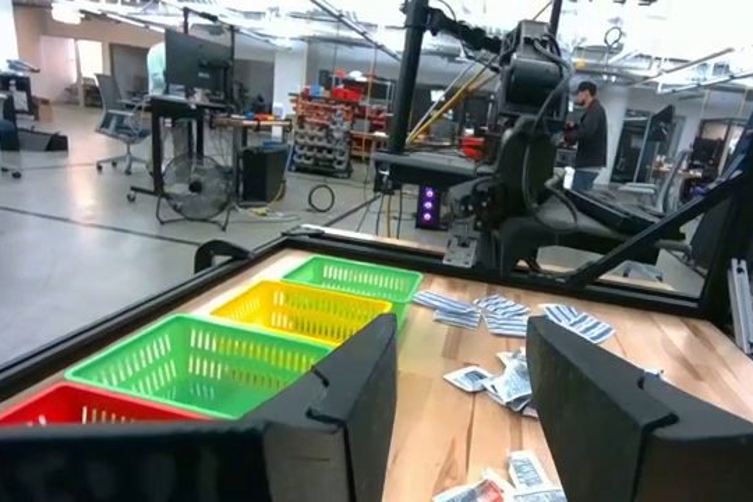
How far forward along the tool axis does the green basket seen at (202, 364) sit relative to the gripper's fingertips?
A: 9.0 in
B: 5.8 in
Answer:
A
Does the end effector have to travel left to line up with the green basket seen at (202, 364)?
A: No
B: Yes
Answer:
B
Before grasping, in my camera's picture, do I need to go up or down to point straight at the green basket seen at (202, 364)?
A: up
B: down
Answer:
B
